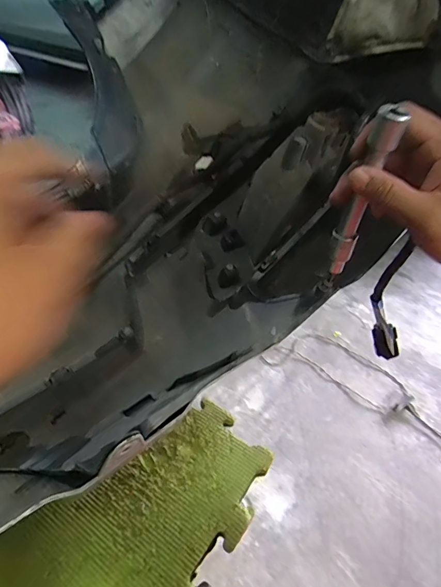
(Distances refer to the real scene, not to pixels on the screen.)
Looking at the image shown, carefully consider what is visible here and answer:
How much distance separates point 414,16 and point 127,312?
515mm

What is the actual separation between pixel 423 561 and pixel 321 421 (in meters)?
0.57

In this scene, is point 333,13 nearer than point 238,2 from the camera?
Yes

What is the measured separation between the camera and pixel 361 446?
1651 millimetres

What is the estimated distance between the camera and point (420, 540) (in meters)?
1.43

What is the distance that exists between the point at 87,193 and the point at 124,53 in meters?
0.29

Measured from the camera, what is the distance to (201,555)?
1.271ft

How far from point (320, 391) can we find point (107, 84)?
5.246 feet

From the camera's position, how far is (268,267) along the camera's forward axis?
1.603ft

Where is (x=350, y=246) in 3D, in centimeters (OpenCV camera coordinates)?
(11.1, -4.0, 34.7)

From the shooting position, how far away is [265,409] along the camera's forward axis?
5.720ft

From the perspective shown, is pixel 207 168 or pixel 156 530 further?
pixel 207 168

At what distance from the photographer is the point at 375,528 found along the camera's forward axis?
4.690ft

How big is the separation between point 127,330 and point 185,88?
40.3cm

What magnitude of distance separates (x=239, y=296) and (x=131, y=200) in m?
0.24

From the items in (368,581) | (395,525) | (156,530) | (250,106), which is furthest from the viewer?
(395,525)

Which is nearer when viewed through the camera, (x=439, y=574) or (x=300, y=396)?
(x=439, y=574)

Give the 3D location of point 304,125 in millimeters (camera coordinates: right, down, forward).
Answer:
(102, -204, 494)

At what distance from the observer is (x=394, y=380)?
1.94 metres

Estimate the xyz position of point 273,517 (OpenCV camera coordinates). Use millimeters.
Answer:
(183, 777, 1408)

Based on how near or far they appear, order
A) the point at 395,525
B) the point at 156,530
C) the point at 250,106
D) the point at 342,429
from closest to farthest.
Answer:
the point at 156,530
the point at 250,106
the point at 395,525
the point at 342,429

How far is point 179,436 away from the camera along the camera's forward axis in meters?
0.46

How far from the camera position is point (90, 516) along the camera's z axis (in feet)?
1.31
